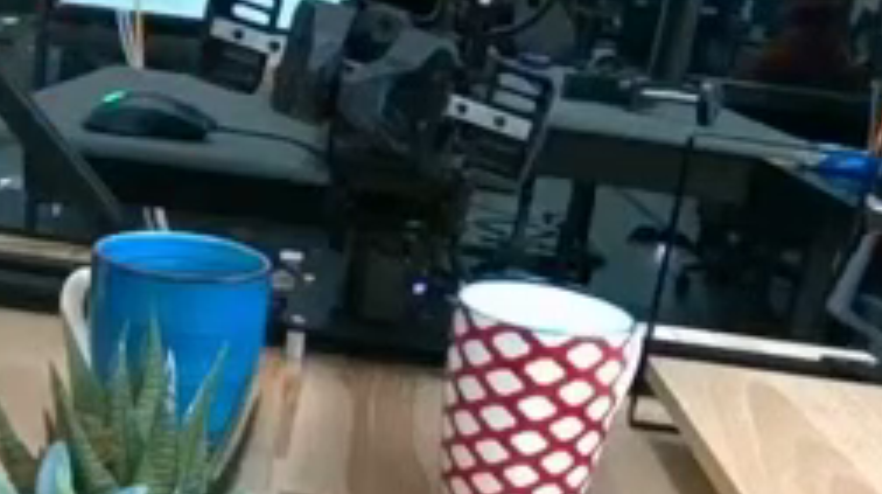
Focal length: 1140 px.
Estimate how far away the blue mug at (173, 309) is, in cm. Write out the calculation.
Actual span ≈ 8.9 cm
Edge pixels: (95, 266), (260, 358)
Apparent span = √((260 − 95)² + (358 − 266)²) = 189 px
Depth = focal length × actual span / apparent span = 1140 × 8.9 / 189 = 53.7 cm
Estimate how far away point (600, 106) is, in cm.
109.2
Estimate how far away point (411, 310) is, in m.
0.771
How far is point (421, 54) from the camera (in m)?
0.542
